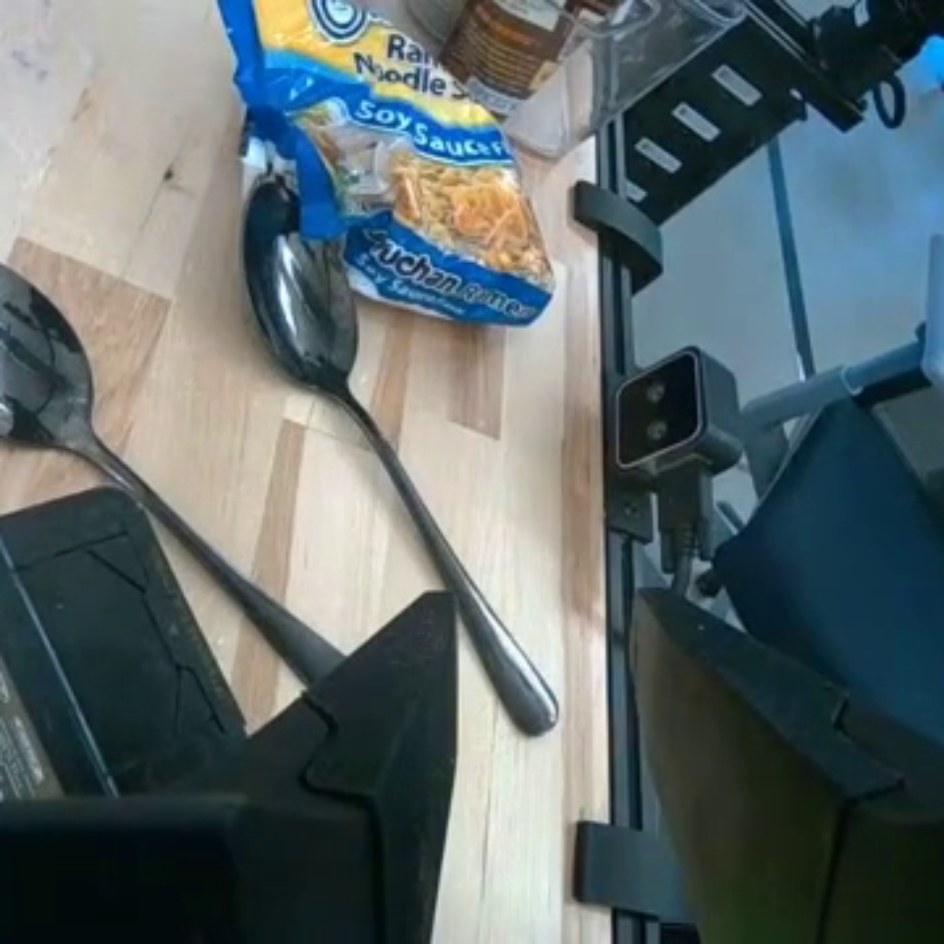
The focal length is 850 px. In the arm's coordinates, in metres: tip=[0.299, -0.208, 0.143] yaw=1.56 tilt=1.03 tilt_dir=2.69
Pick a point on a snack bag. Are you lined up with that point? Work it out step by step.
Snack bag: at (360, 114)
Spot straight below the gripper: (174, 807)
Error right in the picture ≈ 0.006 m
Error up in the picture ≈ 0.221 m
Picture right, in the arm's axes = (cos(yaw), sin(yaw)) = (cos(1.56), sin(1.56)) = (0.011, 1.000)
Picture up, in the arm's axes = (-sin(yaw), cos(yaw)) = (-1.000, 0.011)
Move = error right · picture right + error up · picture up = 0.006 · (0.011, 1.000) + 0.221 · (-1.000, 0.011) = (-0.221, 0.008) m
Target = tip + move = (0.299, -0.208) + (-0.221, 0.008) = (0.078, -0.200) m
Length of the move = √((-0.221)² + 0.008²) = 0.221 m
Lined up (within 0.02 m)? 0.221 ≥ 0.02, so no
